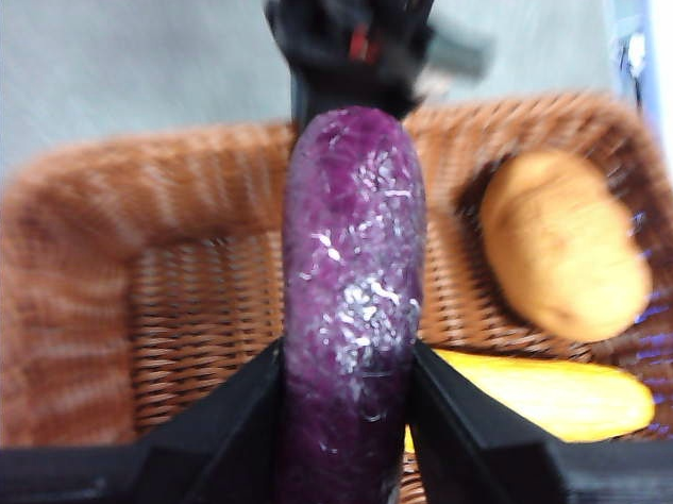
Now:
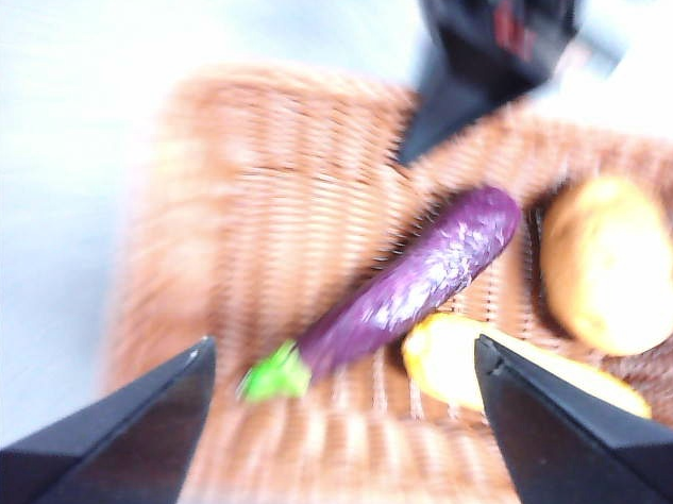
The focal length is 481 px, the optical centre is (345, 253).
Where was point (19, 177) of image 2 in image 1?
out of view
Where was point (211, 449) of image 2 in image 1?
on the gripper
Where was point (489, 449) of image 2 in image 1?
on the gripper
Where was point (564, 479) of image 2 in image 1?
on the gripper
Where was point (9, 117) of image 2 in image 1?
out of view
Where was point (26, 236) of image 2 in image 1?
out of view
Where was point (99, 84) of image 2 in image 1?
out of view
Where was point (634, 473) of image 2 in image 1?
on the gripper
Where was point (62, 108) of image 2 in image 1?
out of view
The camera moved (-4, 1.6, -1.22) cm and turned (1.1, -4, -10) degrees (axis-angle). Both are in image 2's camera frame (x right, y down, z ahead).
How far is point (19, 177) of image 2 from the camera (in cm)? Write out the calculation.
In image 1: out of view, so can't triangulate
Estimated depth ≈ 29.1 cm
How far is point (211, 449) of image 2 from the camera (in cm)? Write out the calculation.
In image 1: it moves with the camera, so can't triangulate
Estimated depth ≈ 5.7 cm
